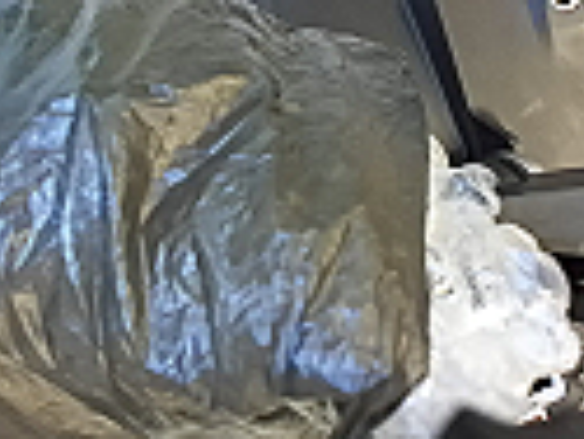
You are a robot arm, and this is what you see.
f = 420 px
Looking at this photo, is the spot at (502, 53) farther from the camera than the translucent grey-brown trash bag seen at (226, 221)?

yes

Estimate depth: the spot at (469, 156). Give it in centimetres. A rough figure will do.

approximately 48cm

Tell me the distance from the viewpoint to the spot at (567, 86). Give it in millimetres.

approximately 508mm

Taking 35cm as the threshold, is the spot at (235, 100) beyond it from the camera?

no

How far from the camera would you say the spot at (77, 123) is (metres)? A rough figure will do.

approximately 0.13m

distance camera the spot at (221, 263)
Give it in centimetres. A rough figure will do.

approximately 13cm

